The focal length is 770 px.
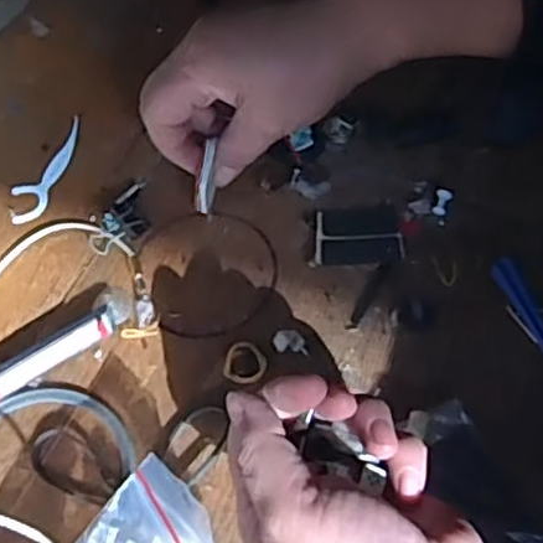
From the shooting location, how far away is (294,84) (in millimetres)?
360

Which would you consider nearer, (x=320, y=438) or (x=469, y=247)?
(x=320, y=438)

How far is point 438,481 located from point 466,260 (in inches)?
4.65

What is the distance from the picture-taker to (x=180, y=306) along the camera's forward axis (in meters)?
0.394

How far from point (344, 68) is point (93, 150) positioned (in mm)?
164

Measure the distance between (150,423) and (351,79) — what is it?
0.605 feet

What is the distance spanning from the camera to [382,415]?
11.21 inches

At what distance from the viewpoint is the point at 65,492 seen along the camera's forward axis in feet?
1.149

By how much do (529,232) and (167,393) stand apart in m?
0.200

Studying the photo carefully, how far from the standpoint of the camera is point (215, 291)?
39.7cm

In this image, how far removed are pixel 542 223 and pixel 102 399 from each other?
0.237 m

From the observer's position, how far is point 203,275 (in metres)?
0.402

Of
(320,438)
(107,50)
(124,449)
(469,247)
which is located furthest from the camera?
(107,50)

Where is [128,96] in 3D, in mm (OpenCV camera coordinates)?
(-83, -103, 470)

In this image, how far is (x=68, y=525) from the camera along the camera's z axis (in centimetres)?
34.2

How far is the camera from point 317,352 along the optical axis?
37.2 cm

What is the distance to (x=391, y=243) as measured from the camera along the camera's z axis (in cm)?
39.3

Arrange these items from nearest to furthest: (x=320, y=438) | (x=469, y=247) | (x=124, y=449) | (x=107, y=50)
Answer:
(x=320, y=438) → (x=124, y=449) → (x=469, y=247) → (x=107, y=50)

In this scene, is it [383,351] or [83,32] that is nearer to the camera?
[383,351]

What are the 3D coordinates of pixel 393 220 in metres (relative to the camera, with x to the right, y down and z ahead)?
(0.065, -0.027, 0.405)

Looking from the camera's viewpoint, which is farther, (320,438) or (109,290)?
(109,290)

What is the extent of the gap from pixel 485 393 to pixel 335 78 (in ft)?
0.532

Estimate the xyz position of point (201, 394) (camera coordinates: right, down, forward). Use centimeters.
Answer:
(-3.2, 5.8, 36.9)
